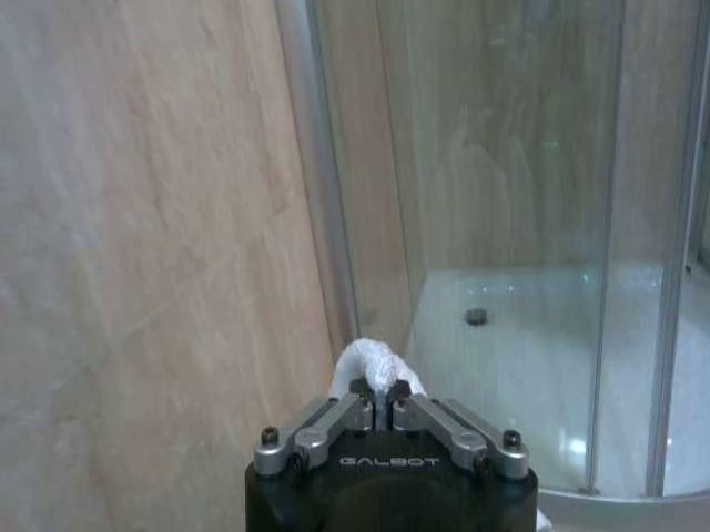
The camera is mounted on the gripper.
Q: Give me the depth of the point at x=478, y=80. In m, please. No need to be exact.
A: The camera is 0.42 metres from the point at x=478, y=80.
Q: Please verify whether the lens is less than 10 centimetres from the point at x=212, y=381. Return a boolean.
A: false
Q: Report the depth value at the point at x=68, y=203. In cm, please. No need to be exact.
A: The depth is 22 centimetres.
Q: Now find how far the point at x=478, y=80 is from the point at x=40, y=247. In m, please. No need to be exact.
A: Roughly 0.42 metres.
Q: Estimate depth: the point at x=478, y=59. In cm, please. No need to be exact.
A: Looks like 42 centimetres.
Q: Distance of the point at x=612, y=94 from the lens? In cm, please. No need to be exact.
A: Roughly 39 centimetres from the viewpoint.
